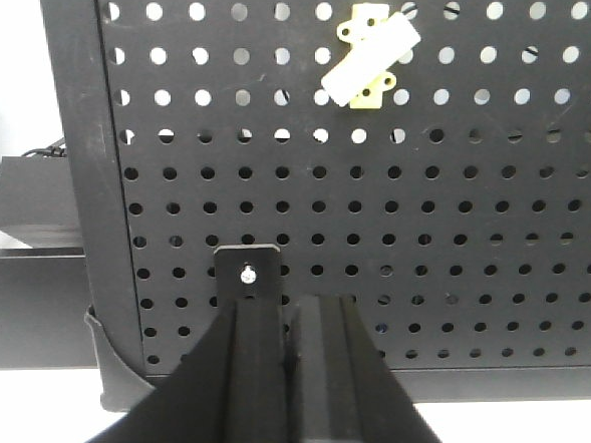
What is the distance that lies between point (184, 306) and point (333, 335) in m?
0.155

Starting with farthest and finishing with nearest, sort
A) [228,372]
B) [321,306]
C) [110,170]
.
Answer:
[110,170] → [321,306] → [228,372]

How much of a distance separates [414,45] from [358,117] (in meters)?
0.034

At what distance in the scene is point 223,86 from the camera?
0.629 ft

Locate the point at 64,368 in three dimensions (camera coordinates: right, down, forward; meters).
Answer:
(-0.129, 0.082, 0.280)

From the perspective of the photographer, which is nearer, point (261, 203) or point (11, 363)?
point (261, 203)

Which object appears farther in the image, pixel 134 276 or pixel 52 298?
pixel 52 298

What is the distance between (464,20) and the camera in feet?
0.604

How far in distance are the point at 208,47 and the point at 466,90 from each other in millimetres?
101

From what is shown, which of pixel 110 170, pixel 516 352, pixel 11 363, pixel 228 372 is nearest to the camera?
pixel 228 372

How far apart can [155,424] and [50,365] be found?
0.250 meters

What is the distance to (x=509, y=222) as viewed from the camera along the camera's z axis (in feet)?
0.716

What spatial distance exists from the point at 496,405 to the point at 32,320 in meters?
0.246

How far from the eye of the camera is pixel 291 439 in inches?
2.77

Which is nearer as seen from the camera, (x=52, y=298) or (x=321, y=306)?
(x=321, y=306)

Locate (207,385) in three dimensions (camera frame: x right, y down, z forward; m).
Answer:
(-0.013, 0.025, 0.076)

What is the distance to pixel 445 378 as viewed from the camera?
0.252 metres

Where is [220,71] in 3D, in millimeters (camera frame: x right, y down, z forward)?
(-29, -58, 189)

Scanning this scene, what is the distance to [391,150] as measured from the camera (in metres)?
0.204

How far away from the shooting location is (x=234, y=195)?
0.210 metres

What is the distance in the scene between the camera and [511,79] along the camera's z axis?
0.193 metres

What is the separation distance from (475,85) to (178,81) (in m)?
0.116

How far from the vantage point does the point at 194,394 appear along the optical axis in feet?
0.241
